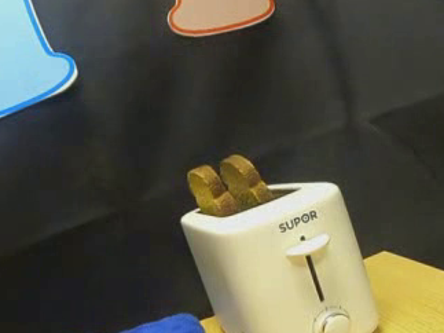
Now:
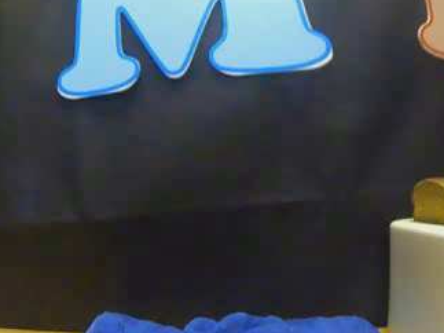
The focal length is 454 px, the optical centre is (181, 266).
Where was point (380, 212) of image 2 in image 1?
[173, 208]
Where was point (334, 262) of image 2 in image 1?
[144, 268]
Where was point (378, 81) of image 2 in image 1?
[139, 79]
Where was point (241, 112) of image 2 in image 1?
[11, 151]
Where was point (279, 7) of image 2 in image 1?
[20, 38]
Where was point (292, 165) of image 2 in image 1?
[71, 190]
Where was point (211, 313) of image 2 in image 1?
out of view
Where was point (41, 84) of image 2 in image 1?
out of view
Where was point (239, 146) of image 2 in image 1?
[18, 185]
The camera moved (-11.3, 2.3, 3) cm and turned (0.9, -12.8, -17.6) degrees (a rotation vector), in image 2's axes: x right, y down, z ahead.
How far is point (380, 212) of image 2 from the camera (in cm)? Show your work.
In image 1: (173, 208)
Lens distortion: too large to triangulate
Depth: about 53.1 cm
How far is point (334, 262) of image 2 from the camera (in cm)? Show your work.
In image 1: (144, 268)
Lens distortion: too large to triangulate
Depth: about 55.3 cm
